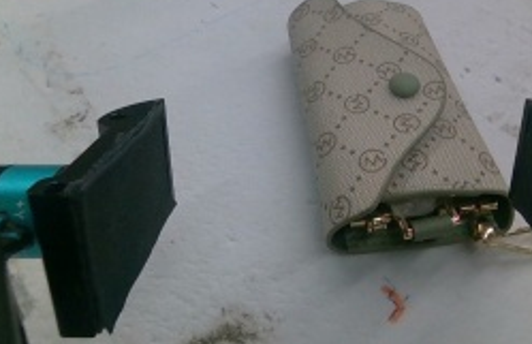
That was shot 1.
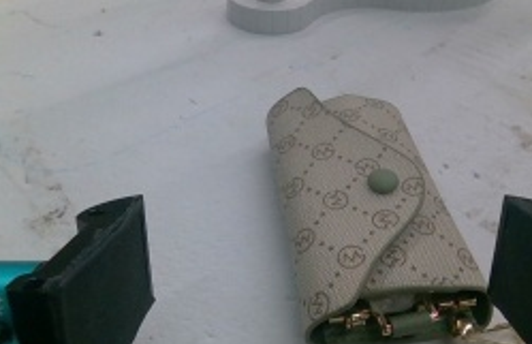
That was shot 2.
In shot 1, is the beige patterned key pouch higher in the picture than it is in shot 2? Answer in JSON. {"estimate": "yes"}
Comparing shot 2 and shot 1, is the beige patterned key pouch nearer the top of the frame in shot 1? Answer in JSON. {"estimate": "yes"}
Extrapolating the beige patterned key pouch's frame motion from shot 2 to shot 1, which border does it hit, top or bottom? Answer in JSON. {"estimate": "top"}
